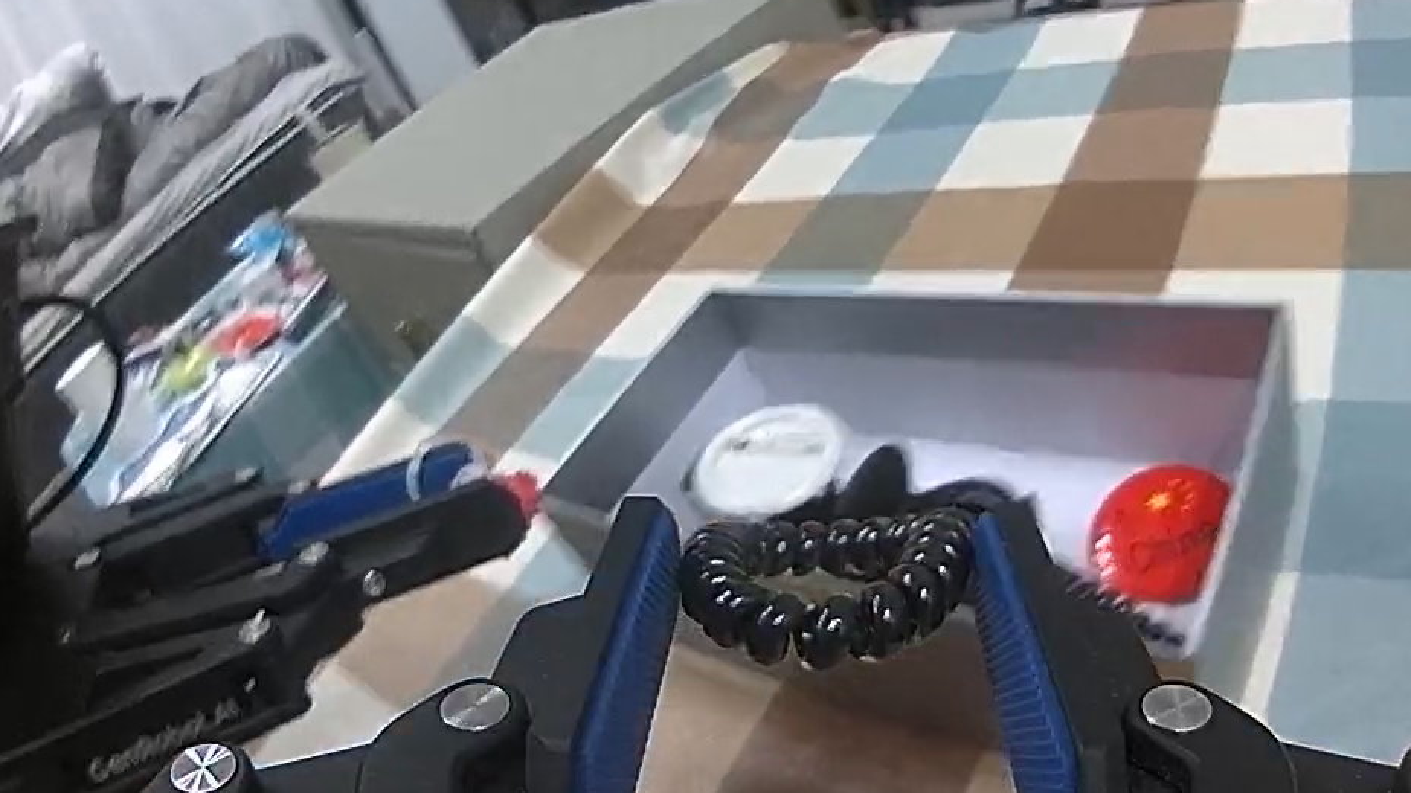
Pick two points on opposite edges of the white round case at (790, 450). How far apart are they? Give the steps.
Real size ≈ 4.5 cm
Endpoints: (694, 499), (842, 425)
Size in the image = √((842 - 694)² + (499 - 425)²) = 165 px
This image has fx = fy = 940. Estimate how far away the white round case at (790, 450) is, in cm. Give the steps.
Depth = focal length · real size / size in the image = 940 · 4.5 / 165 = 25.6 cm
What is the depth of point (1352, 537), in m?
0.213
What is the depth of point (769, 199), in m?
0.507
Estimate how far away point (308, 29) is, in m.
2.988
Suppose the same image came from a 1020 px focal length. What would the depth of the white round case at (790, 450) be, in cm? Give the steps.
Depth = focal length · real size / size in the image = 1020 · 4.5 / 165 = 27.8 cm
